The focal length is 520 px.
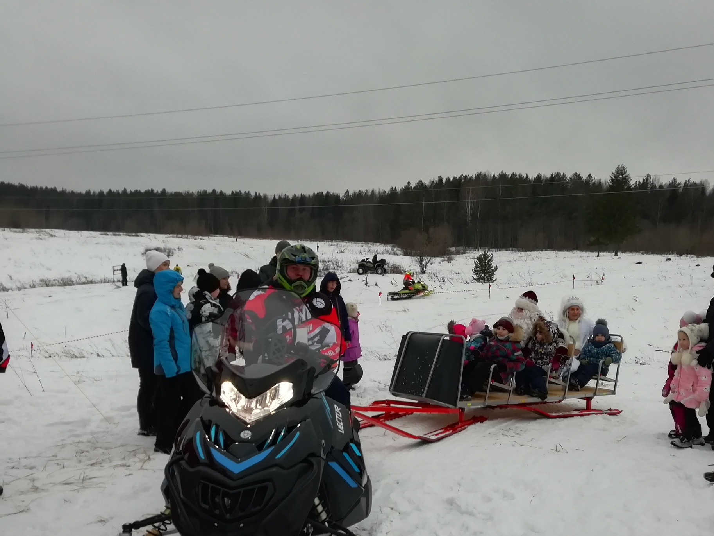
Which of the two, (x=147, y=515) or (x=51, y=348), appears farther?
(x=51, y=348)

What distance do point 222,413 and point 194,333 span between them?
2.15 ft

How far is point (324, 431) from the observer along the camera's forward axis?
279cm

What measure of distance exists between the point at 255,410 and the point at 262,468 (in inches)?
11.9

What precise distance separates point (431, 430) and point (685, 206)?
206 ft

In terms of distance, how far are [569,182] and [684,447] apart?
4536cm

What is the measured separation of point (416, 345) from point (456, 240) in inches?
1978

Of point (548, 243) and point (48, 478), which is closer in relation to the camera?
point (48, 478)

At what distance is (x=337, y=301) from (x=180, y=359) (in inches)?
82.5

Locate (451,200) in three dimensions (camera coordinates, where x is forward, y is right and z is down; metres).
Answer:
(55.95, 10.13, -7.17)

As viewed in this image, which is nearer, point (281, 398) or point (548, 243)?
point (281, 398)

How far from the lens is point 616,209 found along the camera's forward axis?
40010 millimetres

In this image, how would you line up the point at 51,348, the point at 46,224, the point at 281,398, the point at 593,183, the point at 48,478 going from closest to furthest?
the point at 281,398 < the point at 48,478 < the point at 51,348 < the point at 593,183 < the point at 46,224

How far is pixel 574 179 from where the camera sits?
6247 centimetres

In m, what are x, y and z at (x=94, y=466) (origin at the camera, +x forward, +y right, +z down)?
(4.69, -2.34, 1.78)

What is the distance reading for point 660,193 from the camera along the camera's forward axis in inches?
2299

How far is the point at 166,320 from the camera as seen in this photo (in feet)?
16.1

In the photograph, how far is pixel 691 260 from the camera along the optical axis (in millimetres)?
30781

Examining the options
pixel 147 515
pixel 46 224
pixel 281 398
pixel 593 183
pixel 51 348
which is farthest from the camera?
pixel 46 224

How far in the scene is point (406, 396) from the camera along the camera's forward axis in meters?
5.77

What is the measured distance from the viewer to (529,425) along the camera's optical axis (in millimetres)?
5450

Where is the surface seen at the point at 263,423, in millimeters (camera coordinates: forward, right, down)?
(2514, -449, 750)

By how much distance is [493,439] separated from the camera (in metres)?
5.00
